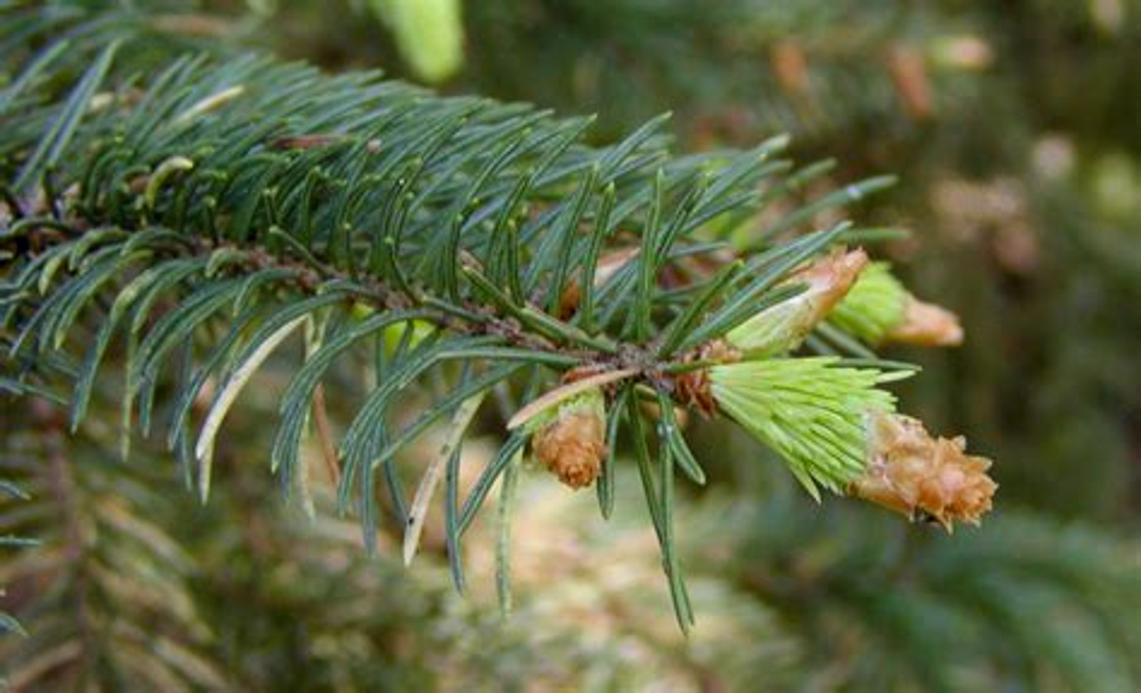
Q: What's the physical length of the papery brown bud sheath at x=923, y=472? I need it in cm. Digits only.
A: 1.1
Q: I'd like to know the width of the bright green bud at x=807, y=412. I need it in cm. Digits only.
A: 1.0
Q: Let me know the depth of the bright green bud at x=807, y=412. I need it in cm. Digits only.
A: 18.3
